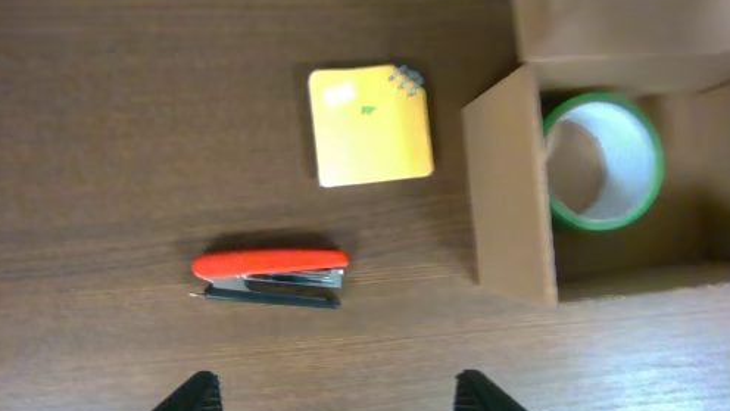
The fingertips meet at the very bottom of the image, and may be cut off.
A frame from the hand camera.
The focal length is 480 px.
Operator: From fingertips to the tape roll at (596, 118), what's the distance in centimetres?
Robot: about 31.5 cm
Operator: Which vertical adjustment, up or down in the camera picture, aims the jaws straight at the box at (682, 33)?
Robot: up
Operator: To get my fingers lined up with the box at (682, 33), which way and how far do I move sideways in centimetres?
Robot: right: 18.8 cm
